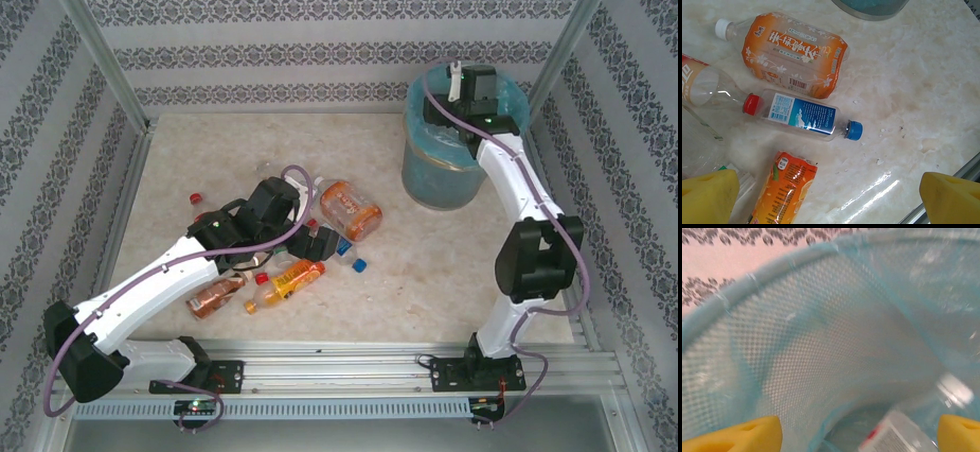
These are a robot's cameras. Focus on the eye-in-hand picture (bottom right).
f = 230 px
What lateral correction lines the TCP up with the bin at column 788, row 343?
0.044 m left.

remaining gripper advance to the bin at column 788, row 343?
0.060 m.

